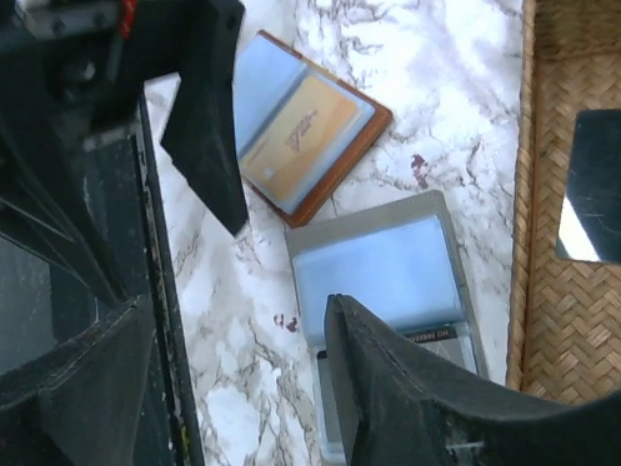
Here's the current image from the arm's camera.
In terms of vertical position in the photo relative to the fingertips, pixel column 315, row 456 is further down.
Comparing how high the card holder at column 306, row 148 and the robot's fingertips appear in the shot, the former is higher.
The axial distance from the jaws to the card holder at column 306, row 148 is 0.195 meters.
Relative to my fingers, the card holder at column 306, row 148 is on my right.
